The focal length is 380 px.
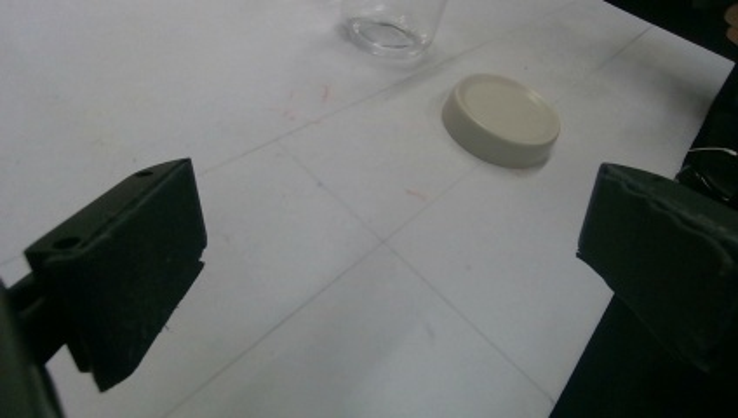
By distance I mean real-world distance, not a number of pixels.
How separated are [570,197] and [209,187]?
22.8 centimetres

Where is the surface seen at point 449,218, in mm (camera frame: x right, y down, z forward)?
(47, 5, 222)

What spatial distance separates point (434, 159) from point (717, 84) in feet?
1.392

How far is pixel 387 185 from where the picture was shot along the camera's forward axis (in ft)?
0.744

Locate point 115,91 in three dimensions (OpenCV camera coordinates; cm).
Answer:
(-15.3, -7.1, 22.6)

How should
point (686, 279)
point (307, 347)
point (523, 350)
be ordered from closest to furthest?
1. point (686, 279)
2. point (307, 347)
3. point (523, 350)

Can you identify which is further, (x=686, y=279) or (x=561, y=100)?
(x=561, y=100)

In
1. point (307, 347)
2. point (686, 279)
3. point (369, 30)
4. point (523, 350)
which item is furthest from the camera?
point (369, 30)

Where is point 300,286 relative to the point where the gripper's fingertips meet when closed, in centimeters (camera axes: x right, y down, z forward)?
(-3.7, 4.0, 6.8)

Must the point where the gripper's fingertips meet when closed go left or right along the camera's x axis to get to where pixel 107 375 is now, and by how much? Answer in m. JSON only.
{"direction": "left", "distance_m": 0.047}

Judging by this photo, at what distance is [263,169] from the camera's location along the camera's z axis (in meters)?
0.213

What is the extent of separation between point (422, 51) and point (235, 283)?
0.846ft

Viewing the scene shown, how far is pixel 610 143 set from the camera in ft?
1.016

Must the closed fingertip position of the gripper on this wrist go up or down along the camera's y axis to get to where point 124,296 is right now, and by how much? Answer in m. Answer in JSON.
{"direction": "down", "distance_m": 0.019}

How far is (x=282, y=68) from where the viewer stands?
27.6 centimetres

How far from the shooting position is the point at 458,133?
0.264 metres

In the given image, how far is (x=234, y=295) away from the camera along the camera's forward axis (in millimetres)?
166

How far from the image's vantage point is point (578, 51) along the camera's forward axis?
40.9 cm

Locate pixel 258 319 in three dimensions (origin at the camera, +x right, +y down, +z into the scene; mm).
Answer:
(-48, 47, 162)

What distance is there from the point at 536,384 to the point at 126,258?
0.571 ft

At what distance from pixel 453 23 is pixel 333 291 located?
0.322 metres

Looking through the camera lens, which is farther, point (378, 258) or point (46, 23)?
point (46, 23)

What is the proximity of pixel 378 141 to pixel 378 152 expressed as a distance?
0.033 ft

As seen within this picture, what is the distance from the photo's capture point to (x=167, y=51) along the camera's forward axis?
0.857 feet

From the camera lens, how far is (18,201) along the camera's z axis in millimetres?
170

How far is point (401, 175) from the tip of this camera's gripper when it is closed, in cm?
12.9

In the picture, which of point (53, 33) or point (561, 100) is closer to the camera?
point (53, 33)
